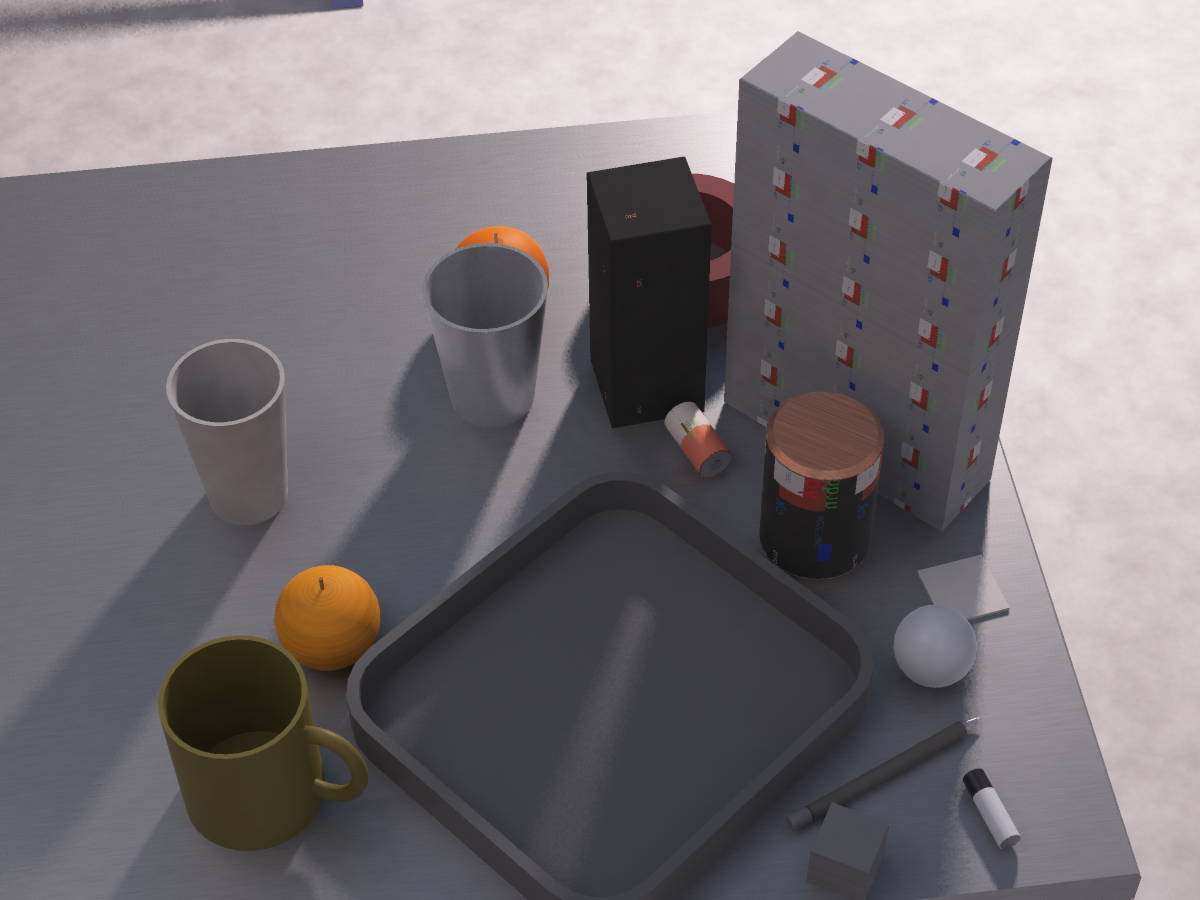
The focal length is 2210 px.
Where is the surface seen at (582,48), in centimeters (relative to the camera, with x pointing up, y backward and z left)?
(55.7, -307.1, 2.4)

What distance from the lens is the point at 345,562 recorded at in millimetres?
1469

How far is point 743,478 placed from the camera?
1.51 meters

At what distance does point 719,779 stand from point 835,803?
72 millimetres

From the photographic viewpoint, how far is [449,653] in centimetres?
141.6

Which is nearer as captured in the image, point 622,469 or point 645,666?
point 645,666

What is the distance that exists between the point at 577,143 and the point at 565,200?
6.6 centimetres

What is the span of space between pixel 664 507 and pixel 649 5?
179.2cm

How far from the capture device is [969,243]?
1289 mm

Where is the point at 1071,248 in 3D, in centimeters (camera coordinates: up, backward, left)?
(25.5, -280.3, -59.7)

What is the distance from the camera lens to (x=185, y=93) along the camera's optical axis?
3017mm

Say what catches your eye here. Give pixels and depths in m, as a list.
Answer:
- cup [241, 447]: 1.419 m
- can [820, 484]: 1.377 m

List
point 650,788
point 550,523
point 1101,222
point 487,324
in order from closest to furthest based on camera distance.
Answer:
point 650,788, point 550,523, point 487,324, point 1101,222

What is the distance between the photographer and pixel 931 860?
131.8 centimetres

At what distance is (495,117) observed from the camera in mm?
2978

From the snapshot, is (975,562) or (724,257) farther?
(724,257)

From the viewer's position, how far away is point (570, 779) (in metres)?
1.35

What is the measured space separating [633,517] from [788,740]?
0.20 metres
